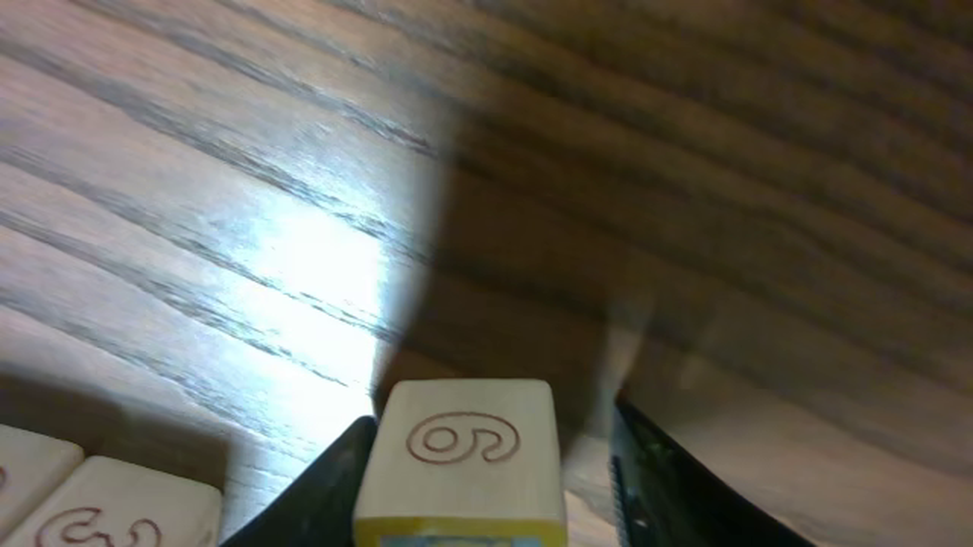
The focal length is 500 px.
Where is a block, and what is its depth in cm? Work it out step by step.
Location: (461, 485)
Edge pixels: (368, 463), (558, 463)
Span in the image = 558 - 368 = 190 px
Real span ≈ 2.9 cm
Distance from the camera = focal length · real span / span in the image = 500 · 2.9 / 190 = 7.6 cm
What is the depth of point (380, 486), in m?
0.072
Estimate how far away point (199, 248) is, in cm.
8.5
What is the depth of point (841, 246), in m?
0.079
